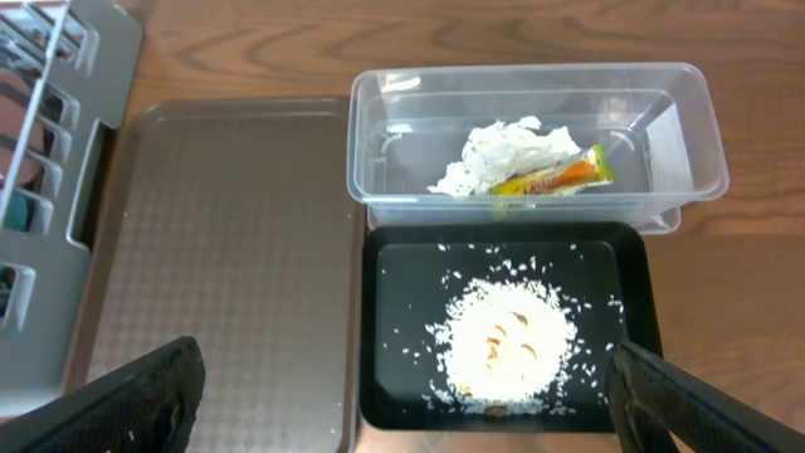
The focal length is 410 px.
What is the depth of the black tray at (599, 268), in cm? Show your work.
Actual span ≈ 27.3 cm
Opposite edges: (362, 327), (657, 327)
Span in pixels = 657 - 362 = 295 px
Depth = focal length × actual span / span in pixels = 410 × 27.3 / 295 = 37.9 cm
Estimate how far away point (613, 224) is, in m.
0.396
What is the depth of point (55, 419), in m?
0.059
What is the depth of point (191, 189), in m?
0.473
